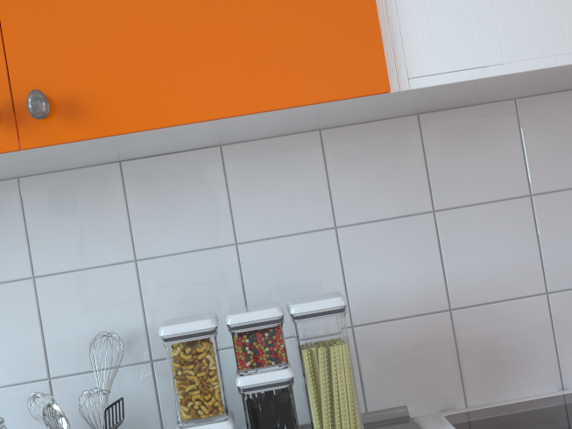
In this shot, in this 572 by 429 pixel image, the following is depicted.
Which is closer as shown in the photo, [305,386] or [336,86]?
[336,86]

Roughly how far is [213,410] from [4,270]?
48 cm

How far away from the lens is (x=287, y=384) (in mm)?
1221

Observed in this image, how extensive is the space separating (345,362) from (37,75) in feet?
2.07

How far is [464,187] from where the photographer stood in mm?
1459

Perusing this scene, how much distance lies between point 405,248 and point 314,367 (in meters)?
0.34

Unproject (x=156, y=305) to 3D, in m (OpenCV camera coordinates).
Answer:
(-0.24, 0.17, 1.42)

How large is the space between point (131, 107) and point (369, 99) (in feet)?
1.12

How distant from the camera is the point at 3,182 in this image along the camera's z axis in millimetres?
1403

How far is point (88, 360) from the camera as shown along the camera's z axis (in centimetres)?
141

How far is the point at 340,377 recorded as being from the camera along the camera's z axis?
1.23 meters

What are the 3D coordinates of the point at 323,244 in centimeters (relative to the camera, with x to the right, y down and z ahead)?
(7, 6, 144)

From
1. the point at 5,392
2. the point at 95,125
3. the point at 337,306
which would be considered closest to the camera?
the point at 95,125

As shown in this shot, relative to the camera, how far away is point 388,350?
1.45 meters

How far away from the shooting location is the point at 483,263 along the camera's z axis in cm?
146

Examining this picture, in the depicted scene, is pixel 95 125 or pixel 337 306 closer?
pixel 95 125

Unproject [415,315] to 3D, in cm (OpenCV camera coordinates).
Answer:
(24, 19, 145)

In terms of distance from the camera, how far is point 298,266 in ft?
4.72

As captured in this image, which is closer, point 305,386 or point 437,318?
point 305,386

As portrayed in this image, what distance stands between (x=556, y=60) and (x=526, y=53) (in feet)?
0.15

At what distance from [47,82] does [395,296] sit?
0.74 m

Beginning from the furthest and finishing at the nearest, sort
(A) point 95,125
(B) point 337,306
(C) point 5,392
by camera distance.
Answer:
(C) point 5,392
(B) point 337,306
(A) point 95,125

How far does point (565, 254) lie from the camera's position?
4.82ft
